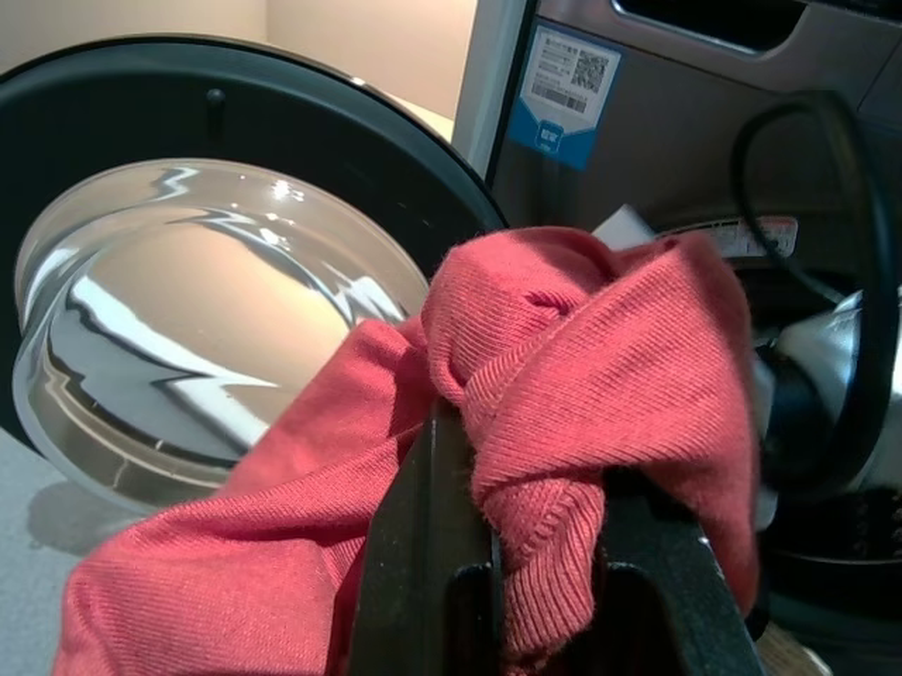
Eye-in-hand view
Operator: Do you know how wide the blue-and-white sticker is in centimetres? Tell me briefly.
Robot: Somewhere near 5.7 centimeters.
